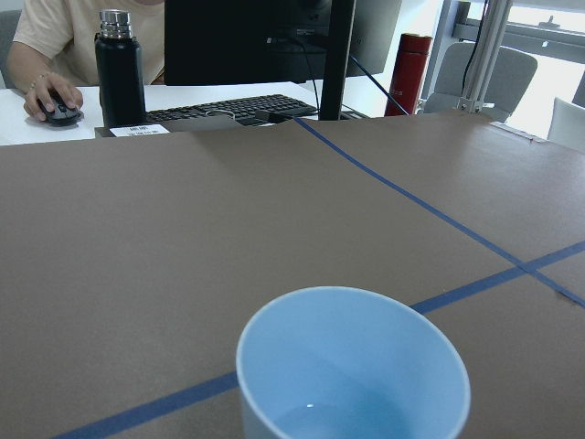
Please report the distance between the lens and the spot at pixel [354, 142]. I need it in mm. 612
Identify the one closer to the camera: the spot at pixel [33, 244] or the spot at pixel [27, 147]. spot at pixel [33, 244]
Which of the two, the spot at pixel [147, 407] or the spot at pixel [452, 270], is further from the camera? spot at pixel [452, 270]
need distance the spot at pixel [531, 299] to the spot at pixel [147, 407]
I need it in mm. 284
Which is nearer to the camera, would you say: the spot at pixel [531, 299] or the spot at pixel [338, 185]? spot at pixel [531, 299]
